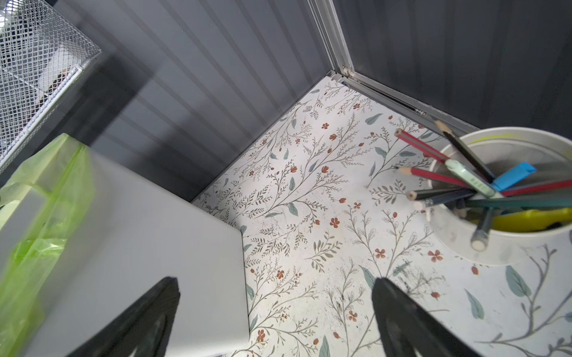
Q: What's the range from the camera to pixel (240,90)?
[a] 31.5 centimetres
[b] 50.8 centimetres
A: [b] 50.8 centimetres
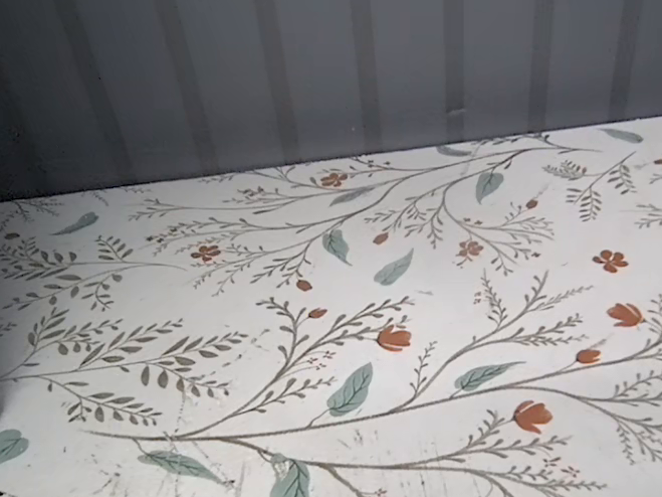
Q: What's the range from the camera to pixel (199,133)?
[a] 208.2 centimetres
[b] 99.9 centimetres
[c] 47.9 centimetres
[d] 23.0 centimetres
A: [c] 47.9 centimetres
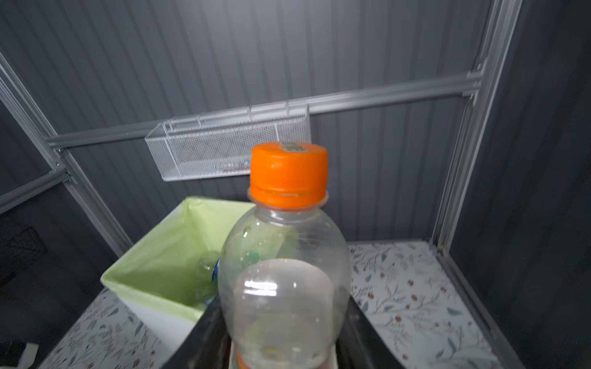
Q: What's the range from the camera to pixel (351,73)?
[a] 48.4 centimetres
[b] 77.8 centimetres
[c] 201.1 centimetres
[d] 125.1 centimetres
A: [a] 48.4 centimetres
